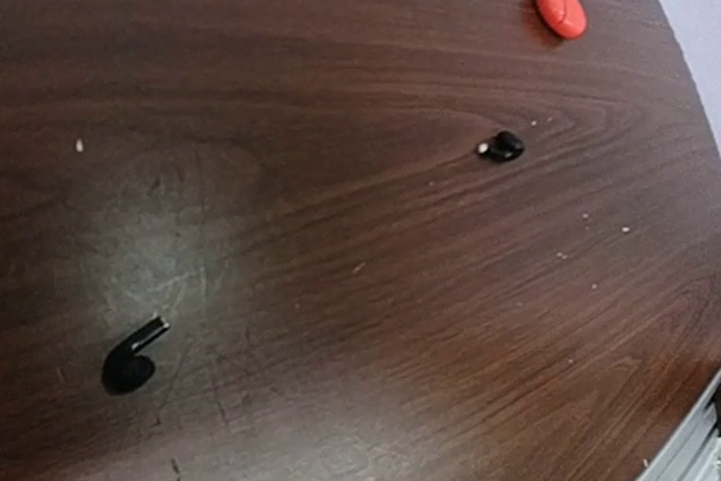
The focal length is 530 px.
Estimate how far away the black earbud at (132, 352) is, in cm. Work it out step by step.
True size ~ 1.6 cm
Endpoints: (121, 341), (153, 373)
Size in pixels = sqrt((153 - 121)**2 + (373 - 341)**2) = 45 px
Depth = focal length * true size / size in pixels = 530 * 1.6 / 45 = 18.8 cm
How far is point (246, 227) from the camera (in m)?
0.22
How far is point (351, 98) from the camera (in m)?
0.26
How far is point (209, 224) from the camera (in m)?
0.21
